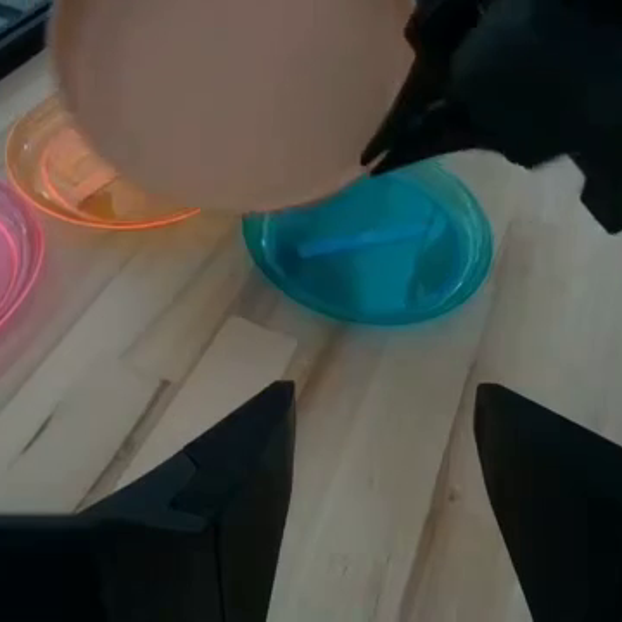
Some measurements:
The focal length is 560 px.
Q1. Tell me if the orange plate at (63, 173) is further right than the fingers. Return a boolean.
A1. False

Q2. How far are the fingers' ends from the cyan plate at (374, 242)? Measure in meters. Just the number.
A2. 0.26

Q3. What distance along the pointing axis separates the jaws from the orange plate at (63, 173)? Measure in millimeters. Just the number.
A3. 276

